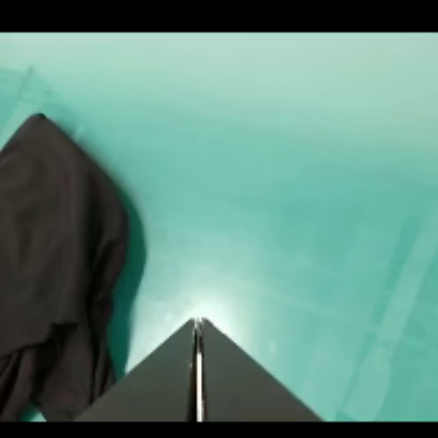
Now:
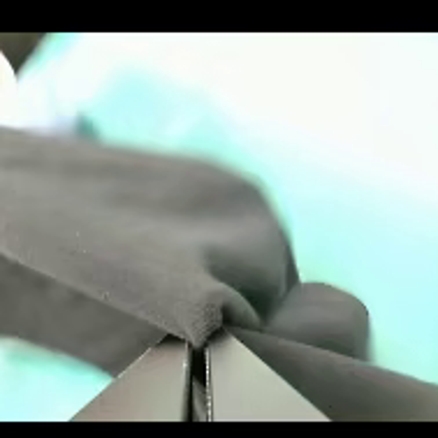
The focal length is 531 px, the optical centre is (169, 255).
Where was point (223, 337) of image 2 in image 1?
on the gripper
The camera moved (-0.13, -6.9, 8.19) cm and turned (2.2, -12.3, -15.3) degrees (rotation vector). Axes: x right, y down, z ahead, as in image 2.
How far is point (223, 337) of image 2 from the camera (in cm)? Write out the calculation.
Same point in image 1: it moves with the camera, so can't triangulate
Estimated depth ≈ 15.2 cm
